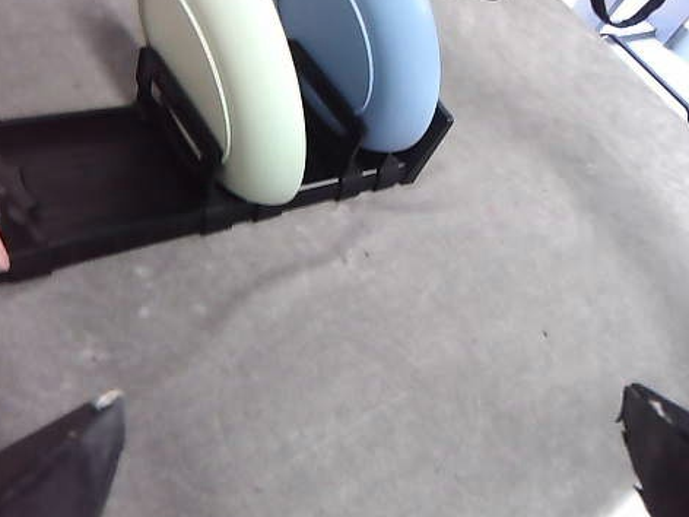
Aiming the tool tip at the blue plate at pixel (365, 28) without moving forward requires 0.3 inches to the left and 2.2 inches up.
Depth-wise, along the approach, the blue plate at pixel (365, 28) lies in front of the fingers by 12.3 inches.
